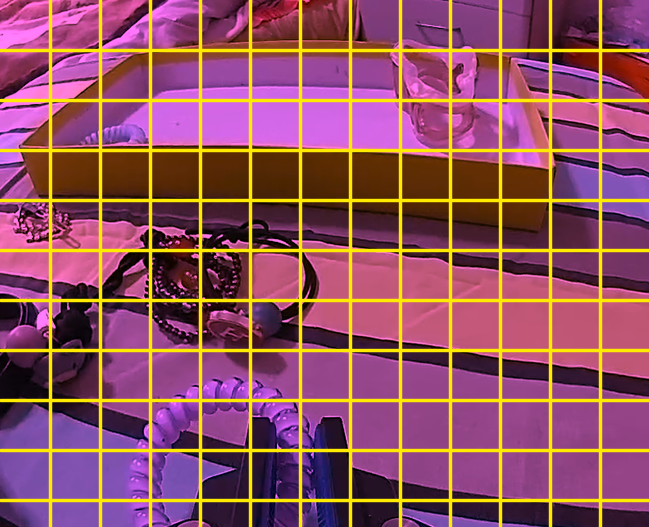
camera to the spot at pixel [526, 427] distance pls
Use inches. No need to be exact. 6
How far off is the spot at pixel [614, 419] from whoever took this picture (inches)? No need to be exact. 6
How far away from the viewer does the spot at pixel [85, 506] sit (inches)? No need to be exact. 5
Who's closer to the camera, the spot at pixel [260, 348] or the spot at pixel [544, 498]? spot at pixel [544, 498]
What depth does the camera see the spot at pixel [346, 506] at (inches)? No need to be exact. 3
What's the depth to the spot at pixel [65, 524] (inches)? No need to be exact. 5
